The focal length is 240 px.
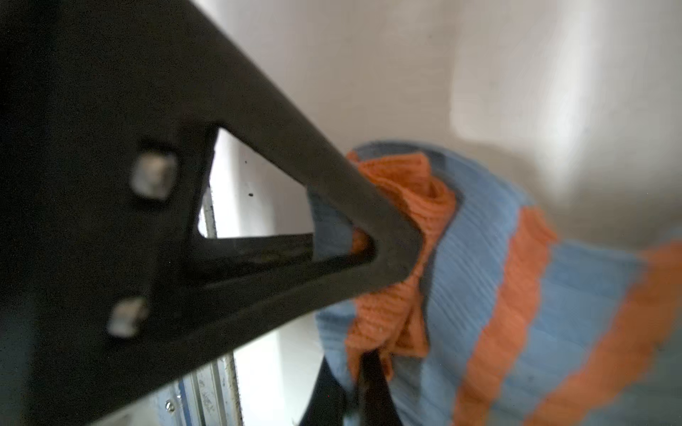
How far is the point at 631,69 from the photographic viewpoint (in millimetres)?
53

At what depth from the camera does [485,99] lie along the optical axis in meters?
0.067

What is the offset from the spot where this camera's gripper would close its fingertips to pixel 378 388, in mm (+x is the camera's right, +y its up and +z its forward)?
(9, 5, -30)

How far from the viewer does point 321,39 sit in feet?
0.284

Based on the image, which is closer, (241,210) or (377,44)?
(377,44)

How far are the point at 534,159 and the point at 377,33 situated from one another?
0.059 metres

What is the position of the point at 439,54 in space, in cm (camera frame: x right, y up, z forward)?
(2.6, 4.2, 7.0)

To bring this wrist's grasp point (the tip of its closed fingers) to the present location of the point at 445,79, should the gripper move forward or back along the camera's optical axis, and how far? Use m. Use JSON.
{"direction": "back", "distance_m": 0.023}

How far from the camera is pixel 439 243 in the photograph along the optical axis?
0.251 ft

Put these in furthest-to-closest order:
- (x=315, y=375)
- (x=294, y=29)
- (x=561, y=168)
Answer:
(x=315, y=375) → (x=294, y=29) → (x=561, y=168)

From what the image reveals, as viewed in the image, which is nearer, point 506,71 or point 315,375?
point 506,71

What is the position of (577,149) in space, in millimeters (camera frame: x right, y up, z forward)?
(57, 14, 60)

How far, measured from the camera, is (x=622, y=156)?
0.057 m

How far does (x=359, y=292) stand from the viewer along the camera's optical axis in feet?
0.212

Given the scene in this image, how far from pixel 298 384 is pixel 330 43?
0.505 ft

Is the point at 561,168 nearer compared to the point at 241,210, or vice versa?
the point at 561,168

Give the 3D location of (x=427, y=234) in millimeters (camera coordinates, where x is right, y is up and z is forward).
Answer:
(23, -8, 72)

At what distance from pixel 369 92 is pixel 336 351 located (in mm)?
80

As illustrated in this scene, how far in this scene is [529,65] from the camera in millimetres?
61

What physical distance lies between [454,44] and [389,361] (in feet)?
0.330

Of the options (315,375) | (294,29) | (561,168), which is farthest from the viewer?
(315,375)

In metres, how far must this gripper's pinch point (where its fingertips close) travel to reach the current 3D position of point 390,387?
0.024

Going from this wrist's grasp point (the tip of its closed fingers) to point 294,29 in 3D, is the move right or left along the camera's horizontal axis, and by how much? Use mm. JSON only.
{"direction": "left", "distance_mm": 20}

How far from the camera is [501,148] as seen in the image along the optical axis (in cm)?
6.8

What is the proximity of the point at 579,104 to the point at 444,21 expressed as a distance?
40mm

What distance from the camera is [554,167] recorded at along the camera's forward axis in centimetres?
6.3

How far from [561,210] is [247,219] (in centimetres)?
12.5
